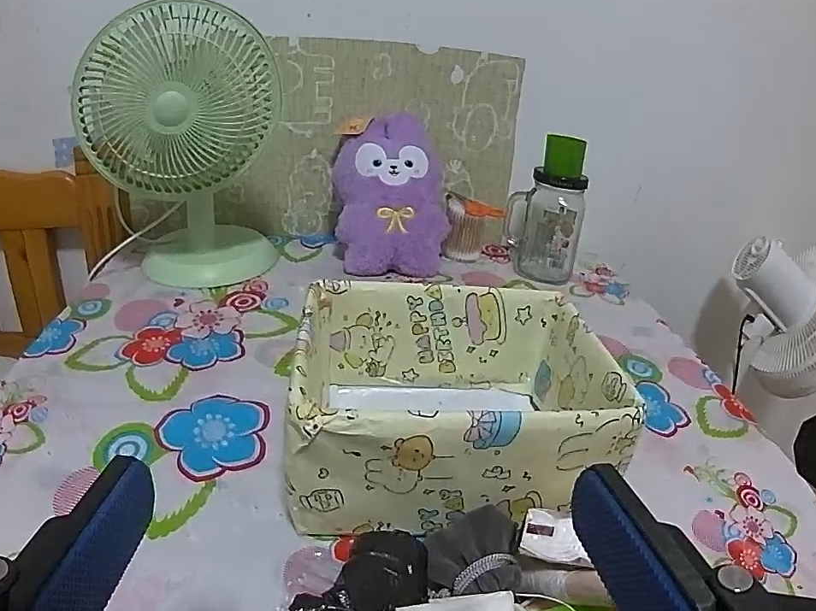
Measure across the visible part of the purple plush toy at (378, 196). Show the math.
Physical span ≈ 12.6 cm
Edges: (342, 199), (442, 193)
Span in the image = √((442 - 342)² + (199 - 193)²) = 100 px
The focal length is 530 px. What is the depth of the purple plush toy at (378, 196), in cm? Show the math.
Depth = focal length × physical span / span in the image = 530 × 12.6 / 100 = 66.8 cm
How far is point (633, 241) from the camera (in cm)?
78.3
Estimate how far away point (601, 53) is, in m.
0.647
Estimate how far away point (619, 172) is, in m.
0.731
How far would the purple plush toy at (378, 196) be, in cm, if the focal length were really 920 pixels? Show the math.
Depth = focal length × physical span / span in the image = 920 × 12.6 / 100 = 115.9 cm
